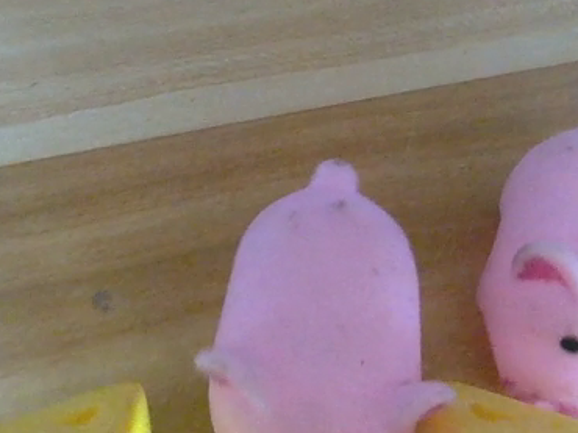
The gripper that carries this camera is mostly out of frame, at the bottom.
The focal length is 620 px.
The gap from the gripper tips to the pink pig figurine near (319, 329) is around 2.2 cm.
